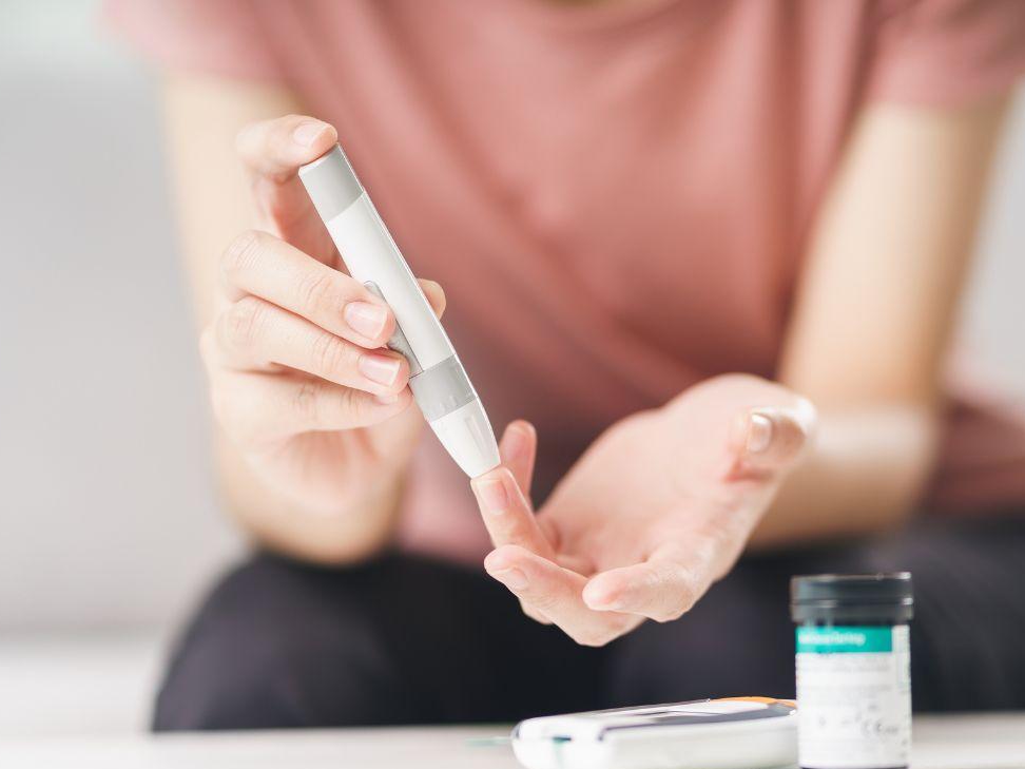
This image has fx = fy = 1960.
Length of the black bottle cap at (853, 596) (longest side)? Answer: Somewhere around 1.3 inches.
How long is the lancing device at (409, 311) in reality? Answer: Roughly 3.9 inches at its longest.
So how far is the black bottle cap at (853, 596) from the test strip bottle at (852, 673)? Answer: Straight line: 0.8 inches.
